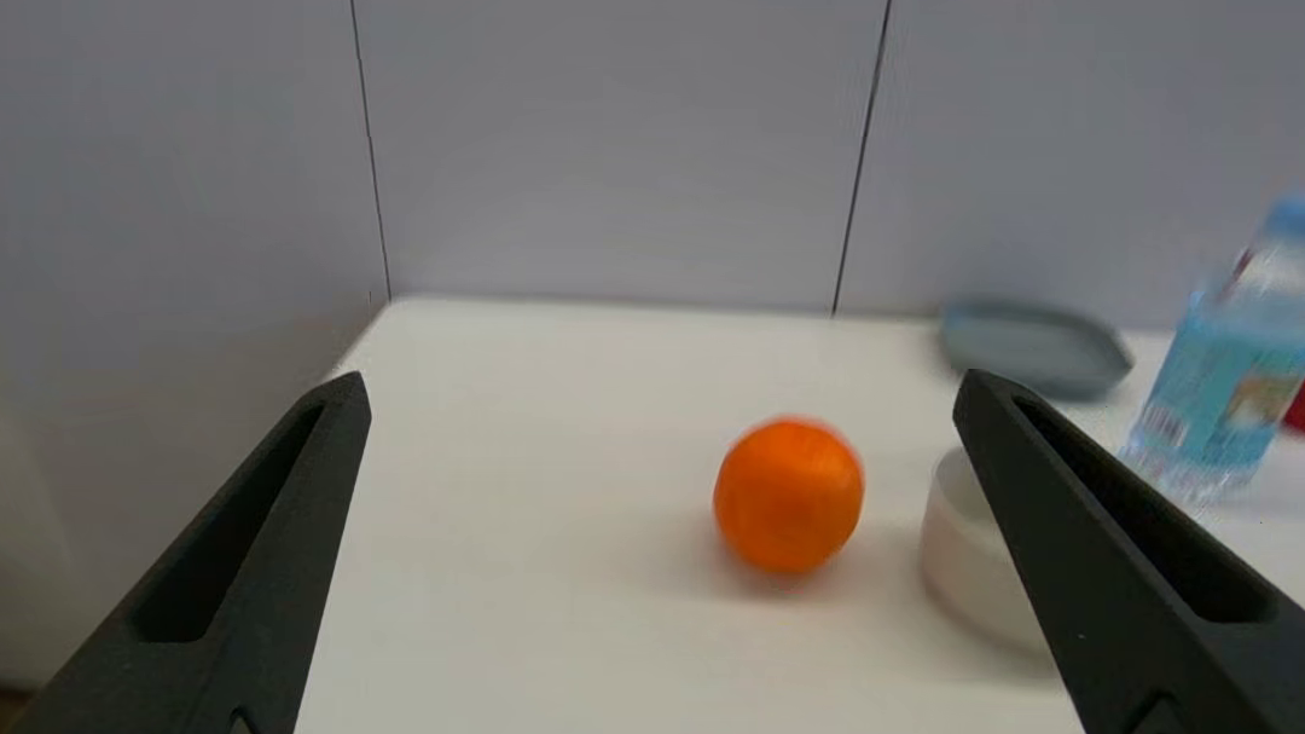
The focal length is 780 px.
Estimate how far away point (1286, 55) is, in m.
0.559
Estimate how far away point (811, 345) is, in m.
0.643
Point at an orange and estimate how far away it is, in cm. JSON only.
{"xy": [790, 496], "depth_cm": 37.0}
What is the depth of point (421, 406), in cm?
55.0
